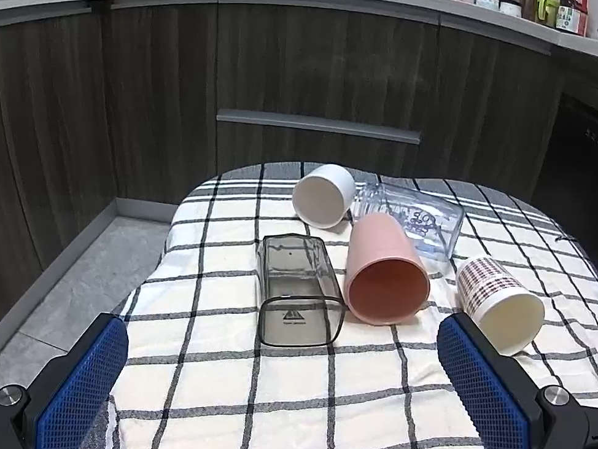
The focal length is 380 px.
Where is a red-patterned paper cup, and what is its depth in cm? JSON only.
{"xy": [502, 303], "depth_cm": 26.4}
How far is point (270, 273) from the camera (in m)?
0.367
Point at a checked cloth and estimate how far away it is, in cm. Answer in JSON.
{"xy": [287, 438], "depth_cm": 22.4}
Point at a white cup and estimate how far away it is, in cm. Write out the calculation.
Pixel: (324, 195)
Edges: (301, 219), (349, 172)
Span in the image = sqrt((349 - 301)**2 + (219 - 172)**2) = 67 px
Physical span ~ 8.3 cm
Depth = focal length * physical span / span in the image = 380 * 8.3 / 67 = 47.1 cm
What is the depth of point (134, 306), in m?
0.323
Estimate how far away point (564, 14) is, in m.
0.787
